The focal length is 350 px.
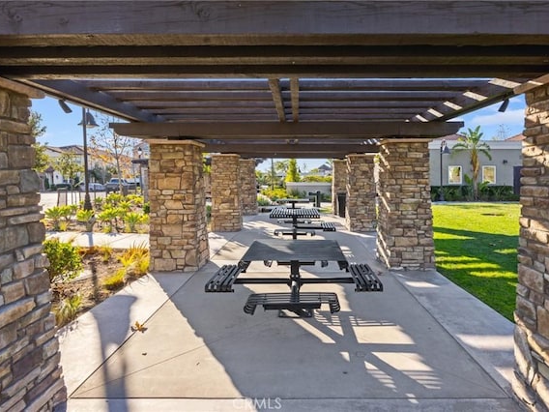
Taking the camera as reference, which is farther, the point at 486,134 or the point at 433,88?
the point at 486,134

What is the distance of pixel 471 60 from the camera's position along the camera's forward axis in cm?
256

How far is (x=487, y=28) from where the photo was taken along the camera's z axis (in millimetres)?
2091

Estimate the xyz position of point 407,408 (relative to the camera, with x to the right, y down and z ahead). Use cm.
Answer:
(112, 171, 300)

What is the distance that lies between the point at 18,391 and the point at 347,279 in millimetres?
3487

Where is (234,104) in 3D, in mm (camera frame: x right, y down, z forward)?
(-641, -1610, 5632)

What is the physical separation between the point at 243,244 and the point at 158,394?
697cm

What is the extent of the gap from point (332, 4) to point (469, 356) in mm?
3722

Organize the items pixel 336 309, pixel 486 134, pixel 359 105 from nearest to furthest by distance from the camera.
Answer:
pixel 336 309, pixel 359 105, pixel 486 134

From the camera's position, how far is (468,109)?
509 centimetres

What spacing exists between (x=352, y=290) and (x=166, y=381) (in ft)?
11.6

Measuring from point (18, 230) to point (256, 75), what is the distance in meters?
2.28

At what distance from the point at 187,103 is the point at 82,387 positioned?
404cm

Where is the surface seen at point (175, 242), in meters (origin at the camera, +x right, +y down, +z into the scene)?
(-2.05, 0.75, 7.29)

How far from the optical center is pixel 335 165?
16102mm

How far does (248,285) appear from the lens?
21.1ft

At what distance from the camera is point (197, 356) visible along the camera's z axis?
386 centimetres

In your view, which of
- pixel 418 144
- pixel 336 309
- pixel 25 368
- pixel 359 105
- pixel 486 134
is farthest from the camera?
pixel 486 134

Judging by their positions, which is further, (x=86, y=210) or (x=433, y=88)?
(x=86, y=210)

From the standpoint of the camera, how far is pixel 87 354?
390 cm

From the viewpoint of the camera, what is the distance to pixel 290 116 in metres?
6.46

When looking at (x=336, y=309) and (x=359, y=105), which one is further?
(x=359, y=105)

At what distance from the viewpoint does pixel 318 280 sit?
472cm
